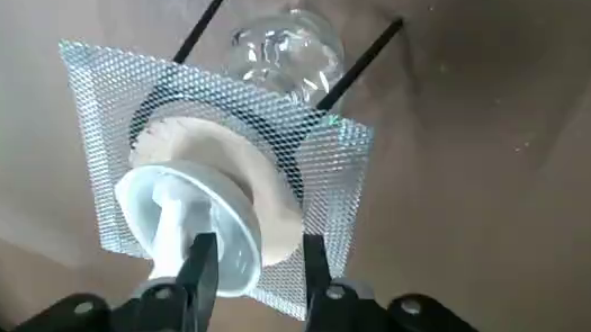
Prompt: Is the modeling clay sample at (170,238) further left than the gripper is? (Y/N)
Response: Y

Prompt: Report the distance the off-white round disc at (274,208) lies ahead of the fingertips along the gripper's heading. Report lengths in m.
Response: 0.008 m

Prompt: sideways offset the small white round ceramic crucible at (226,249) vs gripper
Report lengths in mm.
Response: 13 mm to the left

